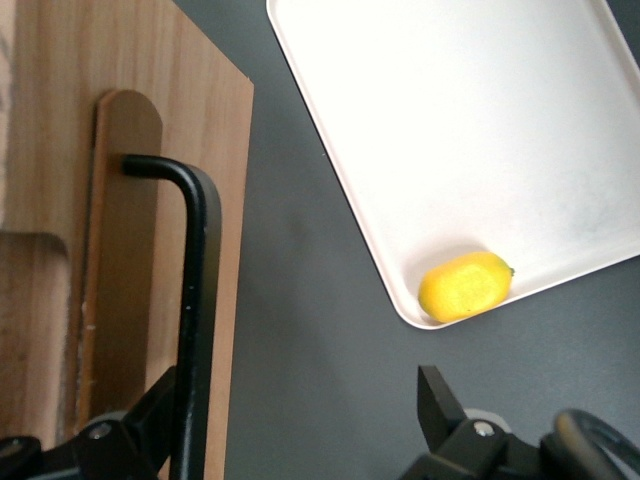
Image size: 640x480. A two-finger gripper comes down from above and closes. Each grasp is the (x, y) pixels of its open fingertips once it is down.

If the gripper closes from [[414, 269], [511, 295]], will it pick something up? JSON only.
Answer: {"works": true}

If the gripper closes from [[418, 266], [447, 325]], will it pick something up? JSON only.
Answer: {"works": true}

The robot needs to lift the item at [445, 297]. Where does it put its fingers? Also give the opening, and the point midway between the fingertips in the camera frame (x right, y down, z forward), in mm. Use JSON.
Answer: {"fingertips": [[446, 247], [478, 319]], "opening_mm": 72, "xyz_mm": [127, 40, 354]}

